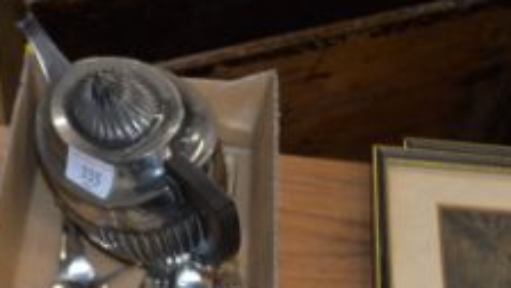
Of the wooden crate at (329,51) and the ornate silver teapot at (133,158), the camera is farther from the wooden crate.
The spot at (87,179) lies at roughly 984 mm from the camera.
In this image, the depth of the spot at (69,104) is roughly 993 mm.
Relative to the camera, the spot at (126,284) sits at a depth of 1037 mm.
From the lens, the spot at (311,213) is about 1067 mm away.
